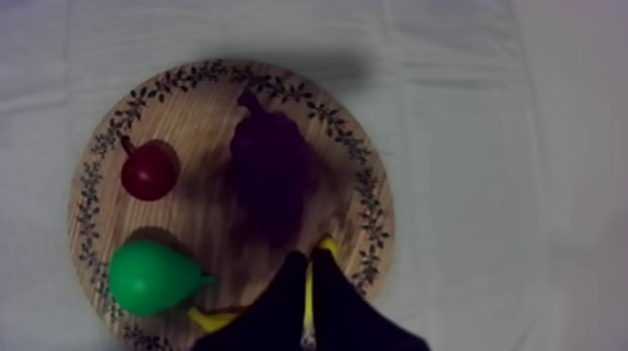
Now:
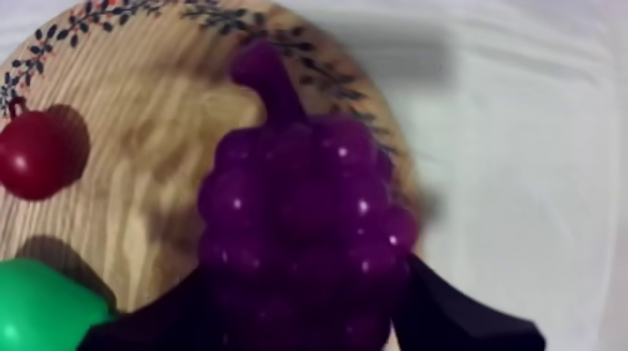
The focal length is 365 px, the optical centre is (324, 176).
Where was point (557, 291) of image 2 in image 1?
[499, 235]
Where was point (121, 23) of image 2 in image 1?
[192, 86]
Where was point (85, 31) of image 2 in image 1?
[168, 91]
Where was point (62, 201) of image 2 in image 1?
[162, 201]
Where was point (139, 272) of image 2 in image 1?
[219, 242]
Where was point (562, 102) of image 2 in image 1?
[480, 104]
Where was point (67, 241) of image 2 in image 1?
[166, 228]
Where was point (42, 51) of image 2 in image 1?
[138, 105]
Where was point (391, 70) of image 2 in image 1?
[360, 101]
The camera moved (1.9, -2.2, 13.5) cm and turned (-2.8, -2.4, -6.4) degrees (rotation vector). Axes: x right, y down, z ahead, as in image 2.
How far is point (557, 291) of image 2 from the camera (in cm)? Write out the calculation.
Match in image 1: (499, 235)
Lens distortion: too large to triangulate
Depth by eye ≈ 24.5 cm
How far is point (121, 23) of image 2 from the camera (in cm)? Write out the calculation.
Match in image 1: (192, 86)
Lens distortion: too large to triangulate
Depth by eye ≈ 16.5 cm
